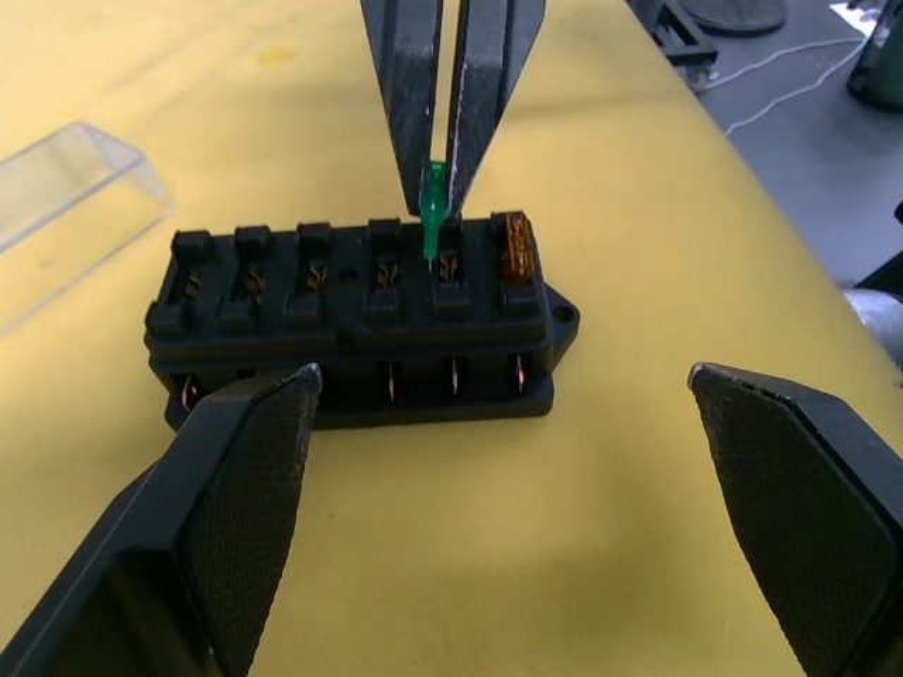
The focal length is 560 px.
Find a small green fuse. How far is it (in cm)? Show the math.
Location: (435, 212)
Endpoints: (433, 161), (433, 261)
Apparent size = 261 - 161 = 100 px
True size ≈ 2.2 cm
Depth = focal length × true size / apparent size = 560 × 2.2 / 100 = 12.3 cm
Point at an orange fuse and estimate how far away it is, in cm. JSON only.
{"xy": [515, 248], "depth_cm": 12.1}
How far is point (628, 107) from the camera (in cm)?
21.1
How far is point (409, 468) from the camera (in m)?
0.124
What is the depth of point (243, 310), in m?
0.117
